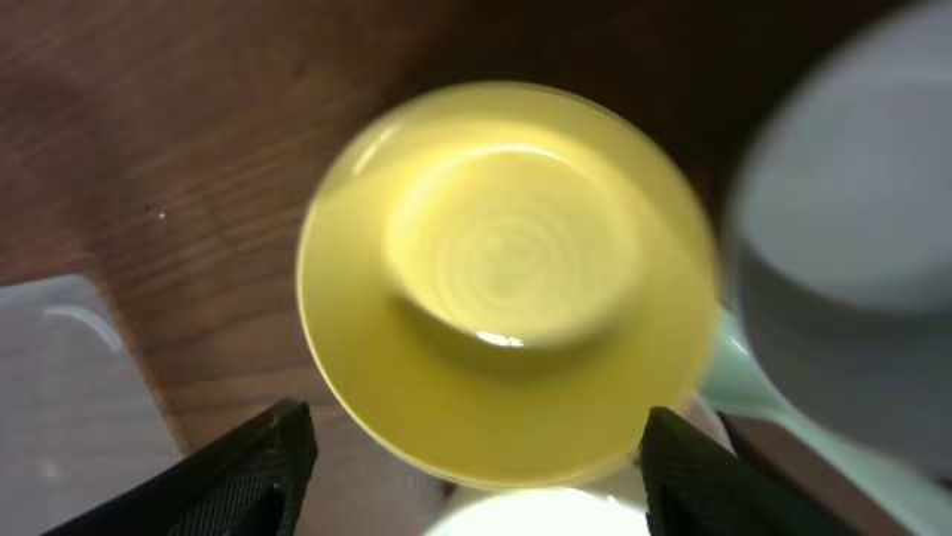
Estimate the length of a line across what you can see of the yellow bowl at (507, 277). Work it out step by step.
Physical size ~ 13.1 cm
Edges: (298, 285), (716, 285)
Size in the image = 716 - 298 = 418 px
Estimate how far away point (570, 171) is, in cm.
16.4
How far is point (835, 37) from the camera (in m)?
0.15
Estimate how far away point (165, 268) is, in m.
0.20
